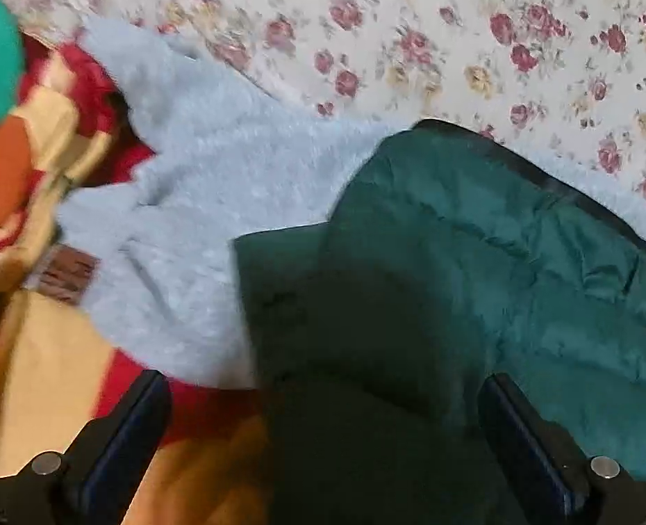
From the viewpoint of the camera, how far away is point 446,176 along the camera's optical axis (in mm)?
173

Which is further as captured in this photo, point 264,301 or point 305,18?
point 305,18

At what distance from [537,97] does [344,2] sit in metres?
0.18

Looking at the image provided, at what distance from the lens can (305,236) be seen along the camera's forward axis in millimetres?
180

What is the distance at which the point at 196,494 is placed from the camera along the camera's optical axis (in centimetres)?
17.0

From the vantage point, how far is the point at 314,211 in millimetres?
271

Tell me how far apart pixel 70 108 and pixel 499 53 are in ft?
1.09

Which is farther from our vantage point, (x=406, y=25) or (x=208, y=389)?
(x=406, y=25)

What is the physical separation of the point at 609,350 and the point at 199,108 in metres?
0.28

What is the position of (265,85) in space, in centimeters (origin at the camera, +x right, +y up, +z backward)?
(-4.7, 14.4, -32.8)

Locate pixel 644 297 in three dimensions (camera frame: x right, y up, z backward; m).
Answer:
(0.157, -0.016, -0.165)

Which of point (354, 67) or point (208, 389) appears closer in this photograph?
point (208, 389)

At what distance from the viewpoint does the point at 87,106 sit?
0.26 metres

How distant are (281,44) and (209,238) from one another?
0.18 m

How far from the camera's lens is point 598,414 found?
130mm

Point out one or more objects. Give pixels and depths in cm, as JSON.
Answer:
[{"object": "pale blue fleece", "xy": [205, 204], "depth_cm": 27.9}, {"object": "dark green jacket", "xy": [573, 315], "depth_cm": 14.7}]

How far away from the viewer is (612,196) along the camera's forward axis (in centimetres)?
30.1

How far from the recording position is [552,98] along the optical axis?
1.012ft
